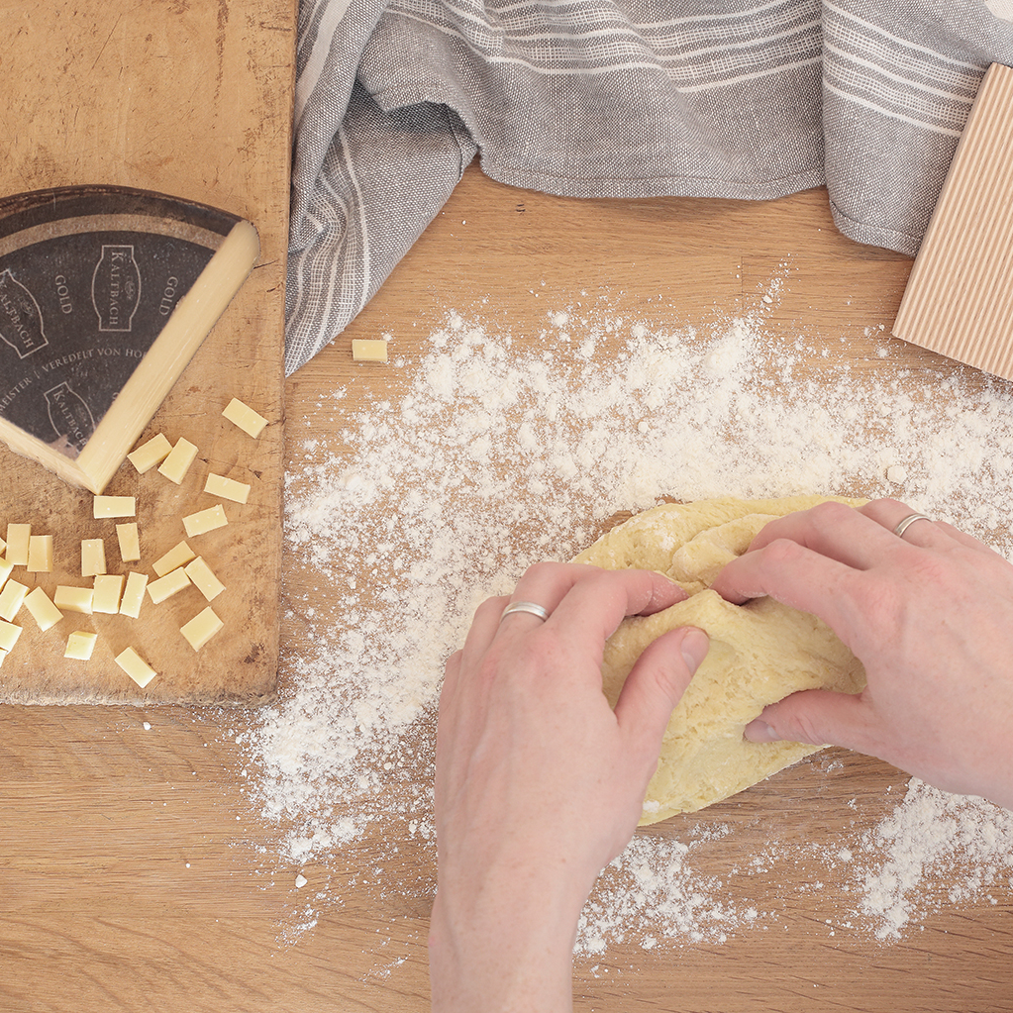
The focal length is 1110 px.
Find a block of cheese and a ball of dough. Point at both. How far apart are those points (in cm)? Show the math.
Block of cheese: pixel (59, 316), depth: about 53.1 cm
Ball of dough: pixel (735, 652), depth: about 49.3 cm
Difference in the image plane: about 35.2 cm
Depth difference = 53.1 - 49.3 = 3.8 cm
Straight-line distance = sqrt(difference in the image plane^2 + depth difference^2) = sqrt(35.2^2 + 3.8^2) = 35.4 cm
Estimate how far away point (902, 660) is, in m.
0.444
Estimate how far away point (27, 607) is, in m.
0.562
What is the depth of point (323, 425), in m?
0.591
